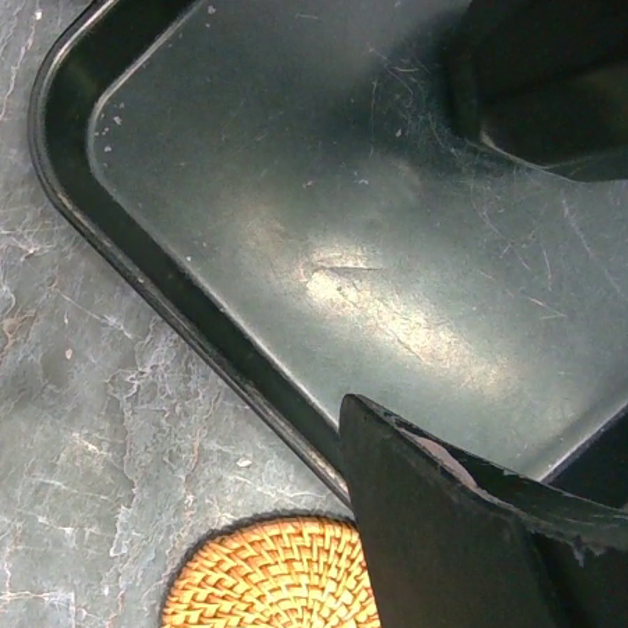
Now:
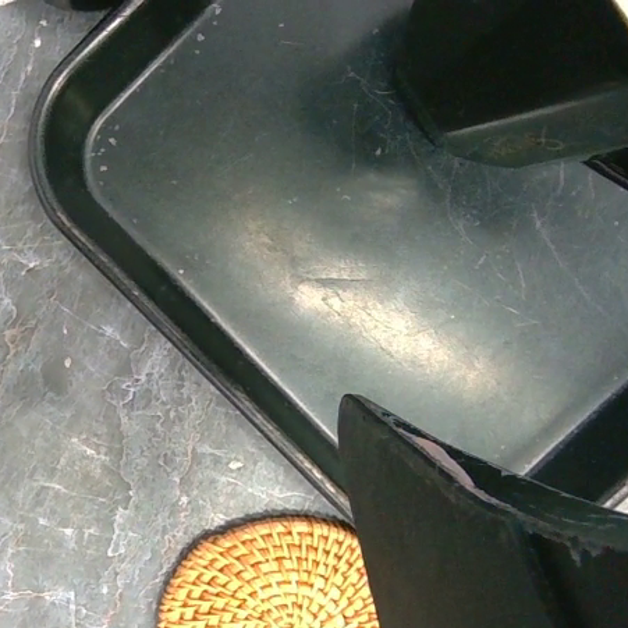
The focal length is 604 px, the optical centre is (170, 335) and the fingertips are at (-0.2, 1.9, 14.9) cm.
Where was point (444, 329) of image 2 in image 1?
[465, 321]
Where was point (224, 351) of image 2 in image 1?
[234, 343]
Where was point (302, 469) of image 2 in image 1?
[315, 468]
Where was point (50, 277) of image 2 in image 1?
[51, 264]
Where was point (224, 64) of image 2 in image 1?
[236, 39]
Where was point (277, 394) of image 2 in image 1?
[289, 389]
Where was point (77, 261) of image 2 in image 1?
[79, 246]
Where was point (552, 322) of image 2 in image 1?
[579, 315]
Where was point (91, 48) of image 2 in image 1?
[93, 20]
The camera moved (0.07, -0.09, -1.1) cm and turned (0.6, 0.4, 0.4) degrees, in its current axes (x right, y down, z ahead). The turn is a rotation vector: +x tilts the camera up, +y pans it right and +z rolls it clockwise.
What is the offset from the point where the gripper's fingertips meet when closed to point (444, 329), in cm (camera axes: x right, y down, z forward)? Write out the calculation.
In image 1: (465, 321)
Lens distortion: small
Without the rotation = (465, 321) rotated by (-0.6, -0.4, -0.4) degrees = (460, 325)
Parallax in x = 460 - 444 = 16 px
Pixels from centre = 460 - 170 = 290 px
Depth = (focal length · move right - pixels from centre · move ahead) / parallax = (604 · 0.07 - 290 · (-1.1)) / 16 = (42.28 - (-319)) / 16 = 361.28 / 16 = 22.6 cm
Right of the camera = (x - centre x) · depth / focal length = (444 - 170) · 22.6 / 604 = 10.3 cm
Down from the camera = (y - centre y) · depth / focal length = (329 - 335) · 22.6 / 604 = -0.2 cm
From the fingertips = (right, down, depth) - fingertips = (10.3, -0.2, 22.6) - (-0.2, 1.9, 14.9) = (10.5, -2.1, 7.7) cm
Would the fingertips close on that exact spot? no
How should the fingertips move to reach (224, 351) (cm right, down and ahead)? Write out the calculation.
In image 1: (234, 343)
Lens distortion: small
Without the rotation = (234, 343) rotated by (-0.6, -0.4, -0.4) degrees = (230, 349)
Parallax in x = 230 - 224 = 6 px, too small to triangulate
Depth by eye ≈ 21.7 cm
Right of the camera = (x - centre x) · depth / focal length = (224 - 170) · 21.7 / 604 = 1.9 cm
Down from the camera = (y - centre y) · depth / focal length = (351 - 335) · 21.7 / 604 = 0.6 cm
From the fingertips = (right, down, depth) - fingertips = (1.9, 0.6, 21.7) - (-0.2, 1.9, 14.9) = (2.1, -1.3, 6.8) cm
Would the fingertips close on that exact spot? no
